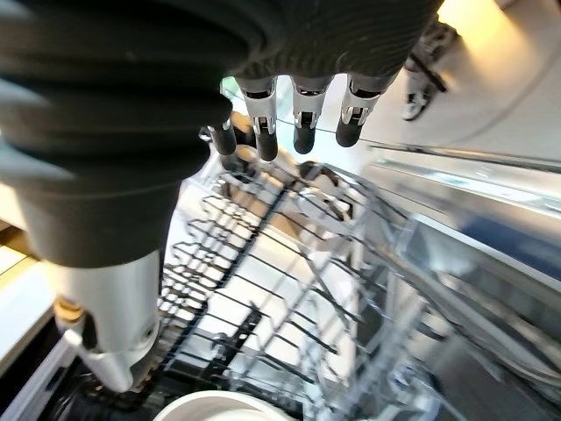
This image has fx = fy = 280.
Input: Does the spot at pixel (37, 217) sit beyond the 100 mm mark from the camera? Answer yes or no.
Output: No
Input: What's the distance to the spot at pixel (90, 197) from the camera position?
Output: 65 mm
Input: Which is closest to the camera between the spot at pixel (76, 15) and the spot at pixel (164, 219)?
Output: The spot at pixel (76, 15)
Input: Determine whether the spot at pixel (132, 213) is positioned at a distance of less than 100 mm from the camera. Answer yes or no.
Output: Yes
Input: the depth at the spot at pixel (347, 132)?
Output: 170 mm
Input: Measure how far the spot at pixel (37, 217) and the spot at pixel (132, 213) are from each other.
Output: 23 mm
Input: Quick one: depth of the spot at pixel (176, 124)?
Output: 62 mm
